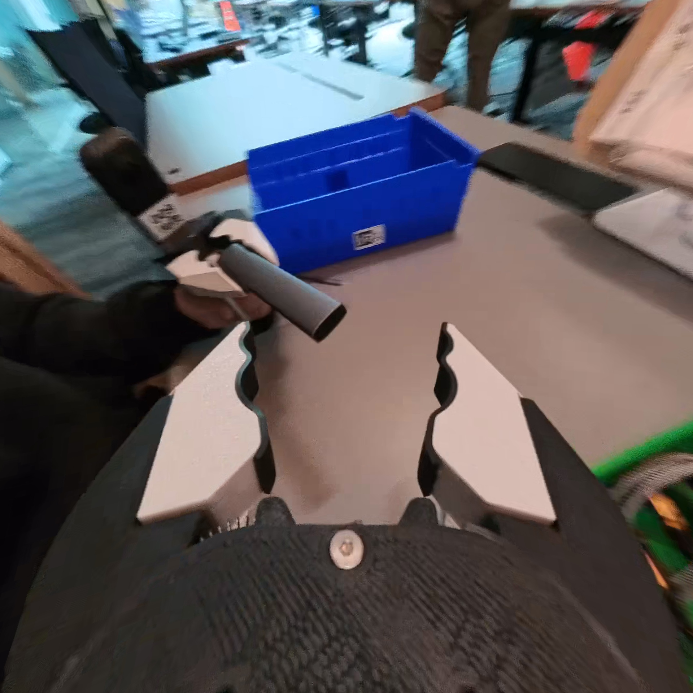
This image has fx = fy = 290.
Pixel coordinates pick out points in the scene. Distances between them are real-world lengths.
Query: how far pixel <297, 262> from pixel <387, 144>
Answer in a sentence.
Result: In the real scene, pixel <297, 262> and pixel <387, 144> are separated by 27.8 centimetres, point to point.
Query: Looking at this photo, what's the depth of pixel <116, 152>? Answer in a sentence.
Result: The camera's distance to pixel <116, 152> comes out to 22.0 centimetres.
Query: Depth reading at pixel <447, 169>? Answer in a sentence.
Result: Pixel <447, 169> sits 34.3 centimetres from the camera.
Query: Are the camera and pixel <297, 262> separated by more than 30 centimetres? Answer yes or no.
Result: yes
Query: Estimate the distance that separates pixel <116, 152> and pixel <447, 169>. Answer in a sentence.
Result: Going straight from pixel <116, 152> to pixel <447, 169> covers 32.4 centimetres.
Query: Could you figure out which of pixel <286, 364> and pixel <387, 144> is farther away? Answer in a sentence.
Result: Given pixel <286, 364> and pixel <387, 144>, the farther one from the lens is pixel <387, 144>.
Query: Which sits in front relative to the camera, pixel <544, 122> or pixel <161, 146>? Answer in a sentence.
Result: Of pixel <544, 122> and pixel <161, 146>, the lower depth value goes to pixel <161, 146>.
